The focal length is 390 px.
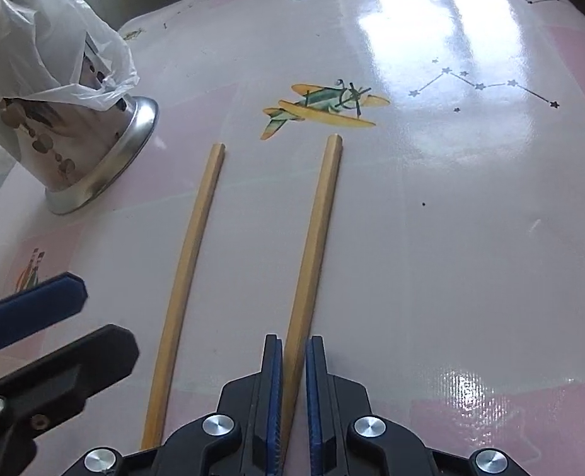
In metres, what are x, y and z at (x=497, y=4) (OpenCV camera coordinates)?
(0.140, -0.165, 0.207)

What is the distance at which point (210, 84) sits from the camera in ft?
0.881

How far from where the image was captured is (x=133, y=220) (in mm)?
211

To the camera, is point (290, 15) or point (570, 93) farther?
point (290, 15)

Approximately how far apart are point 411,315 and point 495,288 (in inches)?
1.19

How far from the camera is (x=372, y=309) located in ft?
0.424

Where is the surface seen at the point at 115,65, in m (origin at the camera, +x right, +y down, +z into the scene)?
(-0.127, -0.124, 0.238)

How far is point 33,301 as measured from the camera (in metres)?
0.128

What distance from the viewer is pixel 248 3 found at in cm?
35.6

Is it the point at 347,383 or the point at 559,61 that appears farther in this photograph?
the point at 559,61

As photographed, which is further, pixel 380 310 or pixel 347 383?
pixel 380 310

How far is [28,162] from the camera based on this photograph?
0.742 ft

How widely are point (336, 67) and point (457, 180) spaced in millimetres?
117

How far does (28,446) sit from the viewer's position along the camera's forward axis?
73 millimetres

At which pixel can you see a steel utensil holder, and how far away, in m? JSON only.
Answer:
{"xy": [81, 146], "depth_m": 0.230}

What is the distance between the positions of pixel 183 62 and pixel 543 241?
1.052 ft

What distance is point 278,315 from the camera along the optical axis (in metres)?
0.142

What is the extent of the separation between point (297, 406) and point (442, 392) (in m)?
0.048
